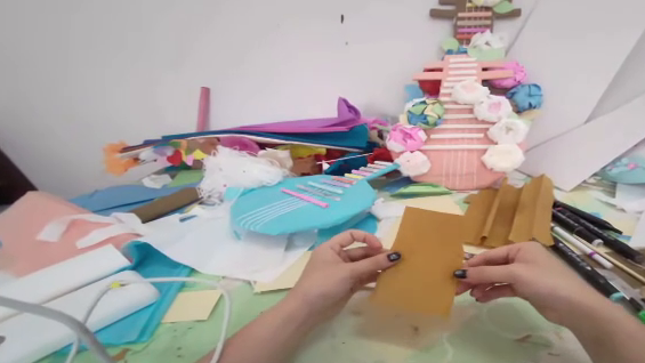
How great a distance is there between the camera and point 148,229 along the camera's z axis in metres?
0.597

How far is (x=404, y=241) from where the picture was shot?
348mm

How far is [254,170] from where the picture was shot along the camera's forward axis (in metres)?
0.665

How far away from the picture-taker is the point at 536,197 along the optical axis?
0.500 meters

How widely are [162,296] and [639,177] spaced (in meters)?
0.707

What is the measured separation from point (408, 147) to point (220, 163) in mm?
339

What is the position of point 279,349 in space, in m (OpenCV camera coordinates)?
(-0.035, 0.185, 0.297)

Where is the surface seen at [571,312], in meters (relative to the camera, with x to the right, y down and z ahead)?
(0.189, 0.134, 0.230)

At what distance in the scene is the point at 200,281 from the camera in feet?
1.559

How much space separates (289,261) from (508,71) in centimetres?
60.5

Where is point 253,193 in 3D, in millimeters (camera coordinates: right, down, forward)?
(-107, 30, 636)

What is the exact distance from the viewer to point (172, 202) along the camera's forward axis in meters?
0.703

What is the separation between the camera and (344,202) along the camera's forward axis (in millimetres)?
527

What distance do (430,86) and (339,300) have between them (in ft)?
1.940

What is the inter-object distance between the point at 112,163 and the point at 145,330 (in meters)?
0.665

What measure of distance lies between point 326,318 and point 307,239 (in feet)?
0.659

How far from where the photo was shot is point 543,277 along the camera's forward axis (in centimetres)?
24.7

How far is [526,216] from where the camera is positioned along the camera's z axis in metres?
0.457
